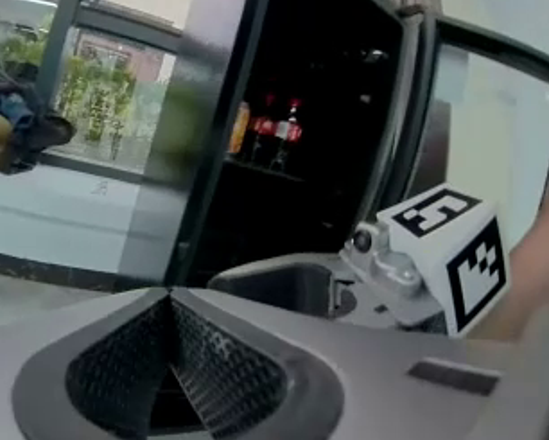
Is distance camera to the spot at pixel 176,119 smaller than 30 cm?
no
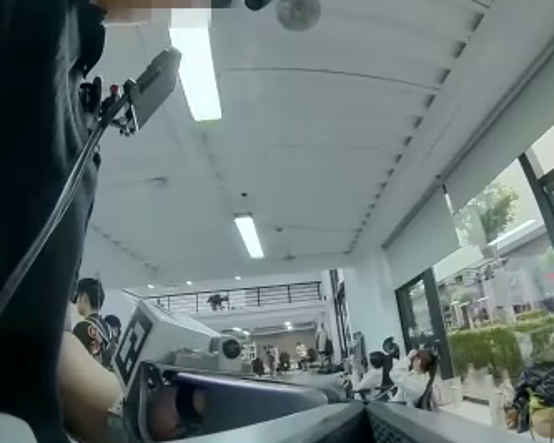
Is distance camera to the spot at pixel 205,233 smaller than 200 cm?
no
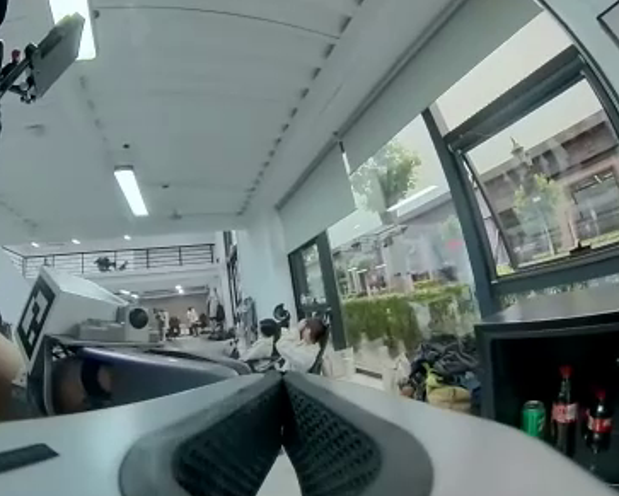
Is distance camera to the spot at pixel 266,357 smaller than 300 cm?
yes
